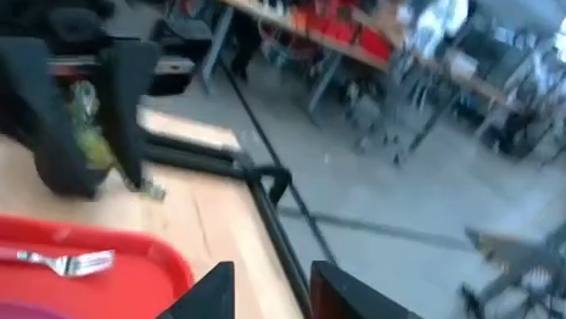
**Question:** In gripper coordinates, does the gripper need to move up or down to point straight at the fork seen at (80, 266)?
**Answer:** Shift down.

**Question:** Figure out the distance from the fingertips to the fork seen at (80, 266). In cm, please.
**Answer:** I'd put it at 36.4 cm.

